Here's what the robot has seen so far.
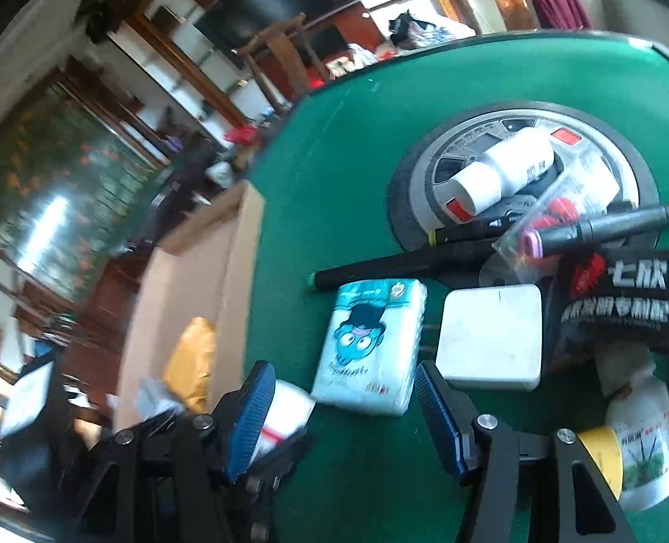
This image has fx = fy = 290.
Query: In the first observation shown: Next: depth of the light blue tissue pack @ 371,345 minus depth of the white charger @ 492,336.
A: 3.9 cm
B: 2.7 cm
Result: A: 3.9 cm
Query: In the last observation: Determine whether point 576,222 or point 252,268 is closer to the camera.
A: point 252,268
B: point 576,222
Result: B: point 576,222
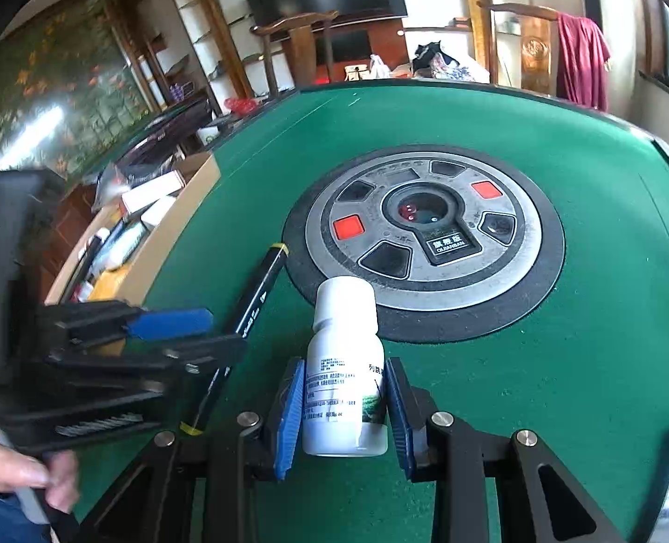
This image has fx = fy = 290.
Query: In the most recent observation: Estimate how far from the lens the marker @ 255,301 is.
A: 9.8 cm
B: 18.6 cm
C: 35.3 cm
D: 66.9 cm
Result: B: 18.6 cm
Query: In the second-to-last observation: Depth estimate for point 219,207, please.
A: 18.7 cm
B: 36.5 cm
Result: B: 36.5 cm
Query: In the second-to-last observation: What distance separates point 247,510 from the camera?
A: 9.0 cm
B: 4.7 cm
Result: A: 9.0 cm
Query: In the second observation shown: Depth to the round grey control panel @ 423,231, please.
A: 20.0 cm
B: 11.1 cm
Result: A: 20.0 cm
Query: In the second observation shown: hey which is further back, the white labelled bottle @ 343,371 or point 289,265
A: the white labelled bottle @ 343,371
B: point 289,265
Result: B: point 289,265
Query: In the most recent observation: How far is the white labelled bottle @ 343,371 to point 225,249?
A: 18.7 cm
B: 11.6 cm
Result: A: 18.7 cm
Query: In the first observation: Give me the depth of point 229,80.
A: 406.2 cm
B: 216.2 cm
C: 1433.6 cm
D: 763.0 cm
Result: B: 216.2 cm
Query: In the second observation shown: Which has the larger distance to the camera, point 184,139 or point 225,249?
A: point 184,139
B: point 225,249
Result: A: point 184,139
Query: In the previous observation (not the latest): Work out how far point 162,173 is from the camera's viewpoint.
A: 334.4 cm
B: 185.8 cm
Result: B: 185.8 cm
